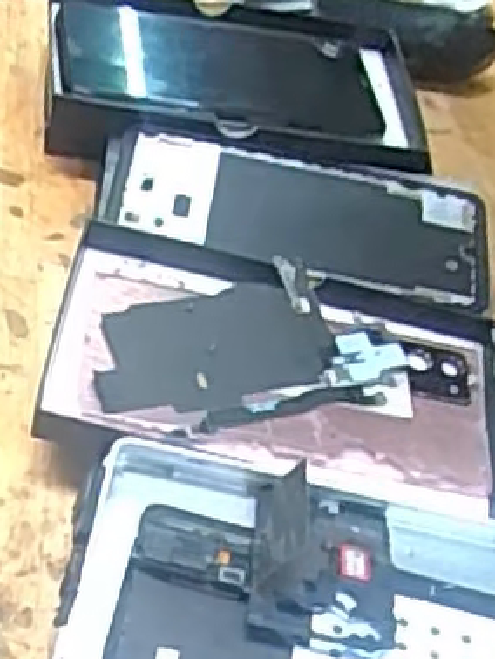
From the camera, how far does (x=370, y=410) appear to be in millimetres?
430

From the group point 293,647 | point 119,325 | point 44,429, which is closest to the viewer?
point 293,647

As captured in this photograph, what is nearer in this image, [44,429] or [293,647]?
[293,647]

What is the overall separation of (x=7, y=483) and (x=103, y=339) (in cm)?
6.7

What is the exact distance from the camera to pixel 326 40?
0.588m

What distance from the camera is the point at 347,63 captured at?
1.942 ft

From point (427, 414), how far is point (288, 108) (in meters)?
0.168

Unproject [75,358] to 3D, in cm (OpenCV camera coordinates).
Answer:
(-6.4, 1.1, 41.5)

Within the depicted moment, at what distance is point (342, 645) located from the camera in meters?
0.347

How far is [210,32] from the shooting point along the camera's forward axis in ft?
1.837

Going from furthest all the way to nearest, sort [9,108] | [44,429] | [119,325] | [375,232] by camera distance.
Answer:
[9,108], [375,232], [119,325], [44,429]

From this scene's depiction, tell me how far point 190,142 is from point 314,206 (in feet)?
0.206

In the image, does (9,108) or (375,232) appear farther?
(9,108)

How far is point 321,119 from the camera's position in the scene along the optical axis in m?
0.534

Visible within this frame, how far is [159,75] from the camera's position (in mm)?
537

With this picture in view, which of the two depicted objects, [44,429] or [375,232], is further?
[375,232]

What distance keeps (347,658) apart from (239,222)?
0.650 ft

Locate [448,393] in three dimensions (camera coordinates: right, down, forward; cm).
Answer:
(8.1, 2.6, 44.9)

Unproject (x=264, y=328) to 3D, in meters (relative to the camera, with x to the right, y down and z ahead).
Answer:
(0.006, 0.000, 0.440)

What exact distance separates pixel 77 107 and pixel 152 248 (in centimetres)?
8.9

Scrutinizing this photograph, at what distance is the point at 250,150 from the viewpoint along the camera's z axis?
1.660 feet

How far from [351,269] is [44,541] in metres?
0.172

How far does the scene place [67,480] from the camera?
40.4 cm
